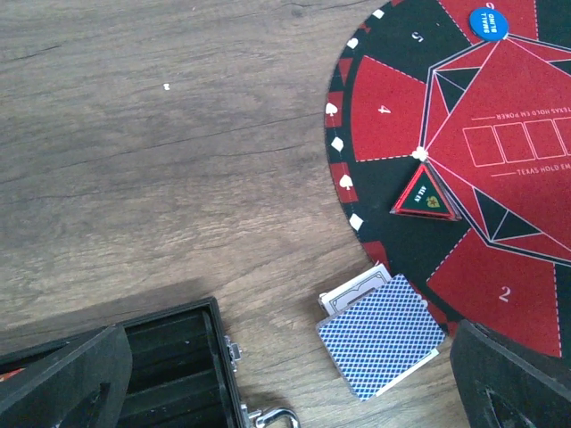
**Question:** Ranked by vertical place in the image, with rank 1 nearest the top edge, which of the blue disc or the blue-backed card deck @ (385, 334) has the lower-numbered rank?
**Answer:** the blue disc

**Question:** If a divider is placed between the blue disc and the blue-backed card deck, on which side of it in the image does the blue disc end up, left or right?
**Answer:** right

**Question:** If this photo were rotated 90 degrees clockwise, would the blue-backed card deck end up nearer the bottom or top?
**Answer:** bottom

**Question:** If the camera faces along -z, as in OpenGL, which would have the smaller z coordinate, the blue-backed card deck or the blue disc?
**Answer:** the blue disc

